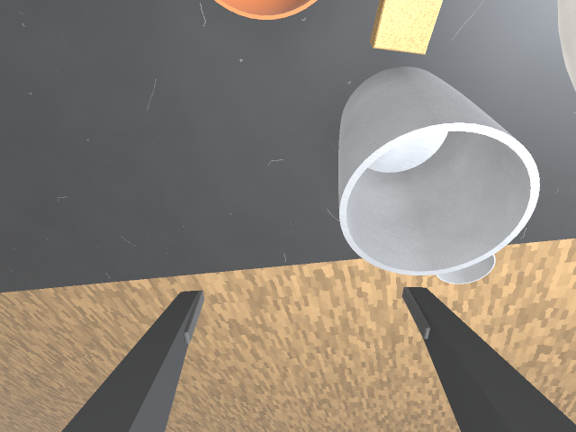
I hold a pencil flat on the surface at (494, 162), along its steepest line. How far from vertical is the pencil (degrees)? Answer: 1
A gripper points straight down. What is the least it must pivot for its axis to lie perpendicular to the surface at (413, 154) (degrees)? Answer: 0
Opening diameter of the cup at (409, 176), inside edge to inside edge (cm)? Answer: 8.8
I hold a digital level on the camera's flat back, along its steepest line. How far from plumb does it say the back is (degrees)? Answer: 52
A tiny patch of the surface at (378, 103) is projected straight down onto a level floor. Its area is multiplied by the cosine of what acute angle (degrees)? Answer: 89
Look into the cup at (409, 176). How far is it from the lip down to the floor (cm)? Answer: 11.4
